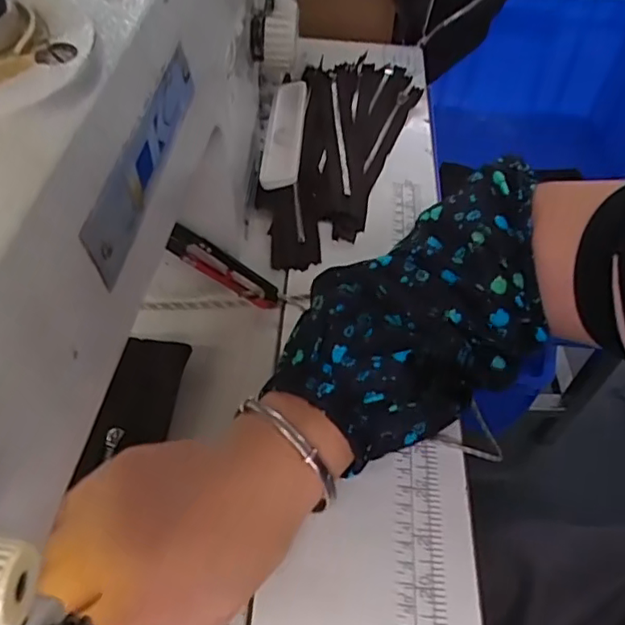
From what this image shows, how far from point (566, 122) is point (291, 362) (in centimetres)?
90.3

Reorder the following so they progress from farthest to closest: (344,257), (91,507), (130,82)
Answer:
1. (344,257)
2. (91,507)
3. (130,82)

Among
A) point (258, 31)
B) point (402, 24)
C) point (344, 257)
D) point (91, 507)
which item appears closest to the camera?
point (91, 507)

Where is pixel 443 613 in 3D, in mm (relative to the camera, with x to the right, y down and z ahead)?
(64, 147, 293)

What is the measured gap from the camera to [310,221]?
17.41 inches

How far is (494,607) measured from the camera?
430 mm

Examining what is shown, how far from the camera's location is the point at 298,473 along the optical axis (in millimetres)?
274

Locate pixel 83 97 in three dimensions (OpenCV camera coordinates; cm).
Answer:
(-6.5, -6.1, 17.1)

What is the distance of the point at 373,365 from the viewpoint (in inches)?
11.24

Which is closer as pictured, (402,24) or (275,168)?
(275,168)

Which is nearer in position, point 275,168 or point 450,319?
point 450,319

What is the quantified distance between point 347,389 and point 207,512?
0.276ft

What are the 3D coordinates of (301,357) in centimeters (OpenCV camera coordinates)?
(-0.6, 2.3, 30.7)

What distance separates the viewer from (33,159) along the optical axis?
151 mm

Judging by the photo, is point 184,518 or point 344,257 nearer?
point 184,518

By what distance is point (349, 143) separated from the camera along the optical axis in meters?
0.494

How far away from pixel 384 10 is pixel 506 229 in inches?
13.02

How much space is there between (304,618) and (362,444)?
88 mm

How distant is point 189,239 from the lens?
352 millimetres

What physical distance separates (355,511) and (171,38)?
241 millimetres

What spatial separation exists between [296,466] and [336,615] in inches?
3.12

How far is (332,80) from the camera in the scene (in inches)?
21.06

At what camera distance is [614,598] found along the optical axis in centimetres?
42.5
